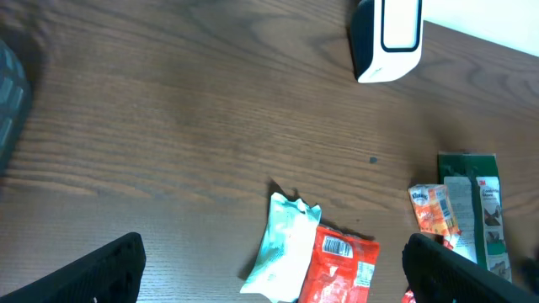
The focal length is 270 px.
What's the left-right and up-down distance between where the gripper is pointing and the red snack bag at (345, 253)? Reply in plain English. In the wrist camera view, aligning the jaws with the red snack bag at (345, 253) takes a move of 9.9 centimetres to the right and 21.1 centimetres down.
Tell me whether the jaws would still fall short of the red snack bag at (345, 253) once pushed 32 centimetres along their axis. nope
